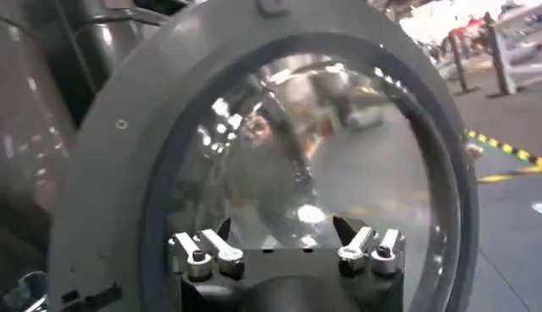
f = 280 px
Measured in 3D, the distance from the spot at pixel <40, 108> to the spot at pixel <76, 52> is 12.7 centimetres.
From where the picture was taken, the spot at pixel <528, 217> is about 107.4 centimetres away.
Seen from the camera, the spot at pixel <40, 108> lies at a depth of 24.8 centimetres.
The 3D distance between the spot at pixel <114, 52> and the spot at pixel <55, 150> comes to 16.7 centimetres.
Taking depth into account, the spot at pixel <73, 46> and the spot at pixel <528, 217> are 148.3 centimetres apart.
From the viewpoint of this photo, the spot at pixel <114, 52> is 35.4 centimetres away.
Seen from the camera, the spot at pixel <76, 52> lies at a depth of 33.8 centimetres.
The depth of the spot at pixel <503, 38> is 350.8 centimetres.
